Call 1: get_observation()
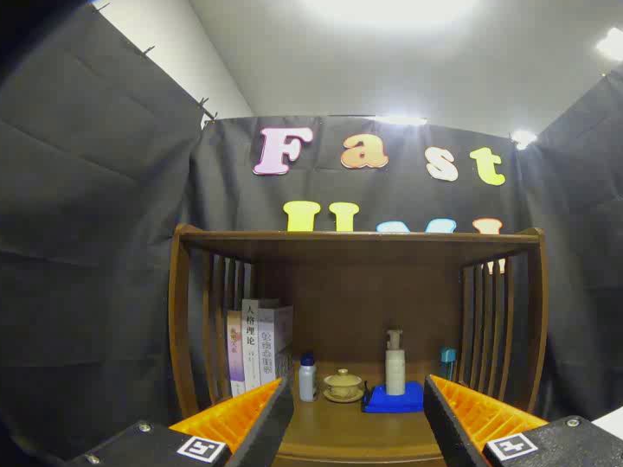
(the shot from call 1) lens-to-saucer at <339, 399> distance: 48.8cm
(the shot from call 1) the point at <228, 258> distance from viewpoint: 57.9cm
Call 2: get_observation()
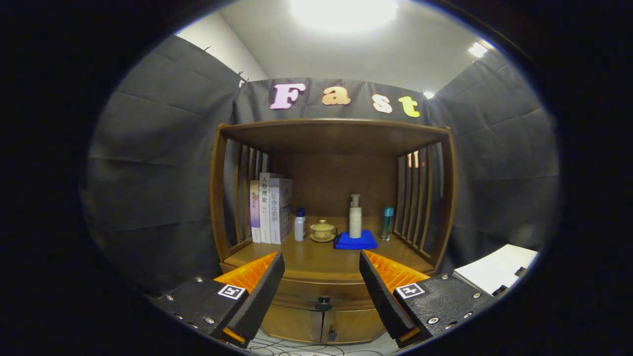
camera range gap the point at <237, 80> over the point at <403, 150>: 60.0cm
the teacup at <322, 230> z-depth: 50.0cm
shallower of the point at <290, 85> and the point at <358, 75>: the point at <290, 85>
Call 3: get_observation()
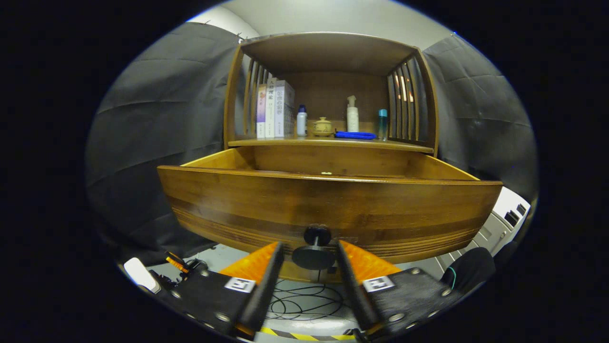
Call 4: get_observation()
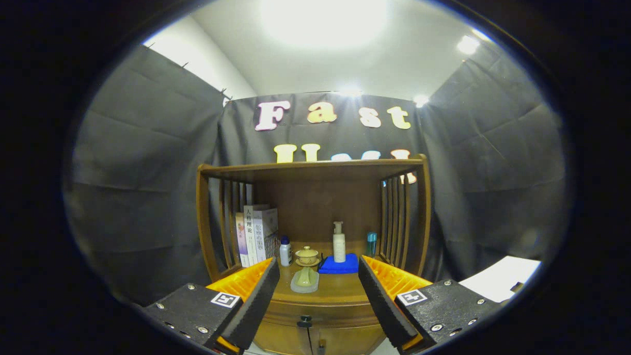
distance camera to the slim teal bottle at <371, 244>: 52.3cm
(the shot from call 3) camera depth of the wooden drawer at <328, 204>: 12.8cm
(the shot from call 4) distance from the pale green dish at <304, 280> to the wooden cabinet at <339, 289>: 10.1cm
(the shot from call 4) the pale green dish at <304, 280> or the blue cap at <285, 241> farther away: the blue cap
